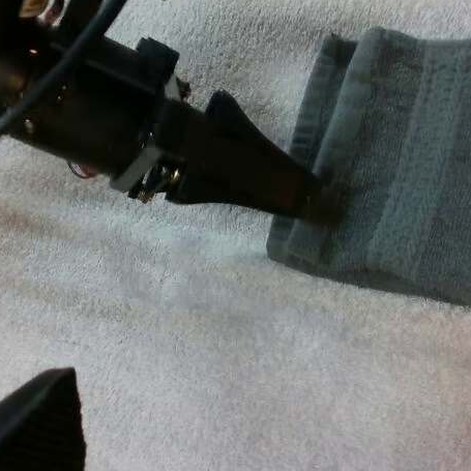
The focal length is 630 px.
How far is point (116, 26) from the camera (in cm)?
47.7
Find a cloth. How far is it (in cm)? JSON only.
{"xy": [439, 142], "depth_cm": 34.6}
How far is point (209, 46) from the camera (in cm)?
43.3
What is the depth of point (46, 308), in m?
0.450
